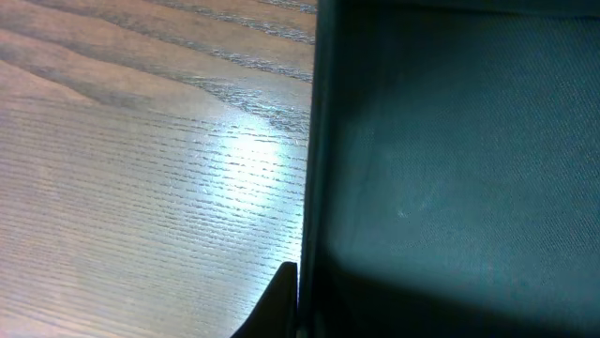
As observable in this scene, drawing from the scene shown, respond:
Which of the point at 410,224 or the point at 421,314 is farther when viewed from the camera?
the point at 421,314

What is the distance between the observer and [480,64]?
109 millimetres

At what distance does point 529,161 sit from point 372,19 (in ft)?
0.275

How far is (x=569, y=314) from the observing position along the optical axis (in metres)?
0.147

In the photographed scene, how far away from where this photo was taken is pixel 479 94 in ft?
0.371

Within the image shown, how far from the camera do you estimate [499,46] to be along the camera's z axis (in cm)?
10.6

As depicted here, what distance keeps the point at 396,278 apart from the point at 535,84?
0.342 feet

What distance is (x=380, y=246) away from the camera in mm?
148

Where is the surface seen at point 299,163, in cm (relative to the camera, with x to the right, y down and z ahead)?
(-0.1, -0.3, 14.0)

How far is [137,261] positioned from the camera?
0.608 ft

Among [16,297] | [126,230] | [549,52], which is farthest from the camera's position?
[16,297]

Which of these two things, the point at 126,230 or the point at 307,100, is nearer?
the point at 307,100

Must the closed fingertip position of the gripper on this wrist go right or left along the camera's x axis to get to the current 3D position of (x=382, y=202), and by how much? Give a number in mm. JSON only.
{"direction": "right", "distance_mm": 37}

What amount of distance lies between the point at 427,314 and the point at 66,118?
0.211 m

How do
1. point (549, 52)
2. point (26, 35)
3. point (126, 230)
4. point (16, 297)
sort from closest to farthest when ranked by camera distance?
point (549, 52) < point (26, 35) < point (126, 230) < point (16, 297)

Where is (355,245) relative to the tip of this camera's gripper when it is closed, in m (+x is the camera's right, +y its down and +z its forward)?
(0.027, 0.004, 0.055)

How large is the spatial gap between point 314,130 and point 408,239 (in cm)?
6.9

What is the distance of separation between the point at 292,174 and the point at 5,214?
185 mm

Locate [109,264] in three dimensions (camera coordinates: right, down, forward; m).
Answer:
(-0.122, 0.060, 0.190)

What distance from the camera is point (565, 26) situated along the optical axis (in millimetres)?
101

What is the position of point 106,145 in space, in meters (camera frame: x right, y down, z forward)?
(-0.099, -0.012, 0.153)

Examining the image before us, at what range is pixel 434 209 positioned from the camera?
0.445ft

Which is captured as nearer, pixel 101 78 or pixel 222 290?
pixel 101 78

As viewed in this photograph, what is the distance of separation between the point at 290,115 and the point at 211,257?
0.097 meters

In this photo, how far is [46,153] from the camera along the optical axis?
16.1 centimetres

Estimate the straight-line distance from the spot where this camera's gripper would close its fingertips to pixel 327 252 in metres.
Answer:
0.061

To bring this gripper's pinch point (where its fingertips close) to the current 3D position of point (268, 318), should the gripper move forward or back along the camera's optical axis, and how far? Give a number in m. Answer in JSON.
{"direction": "back", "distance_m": 0.035}
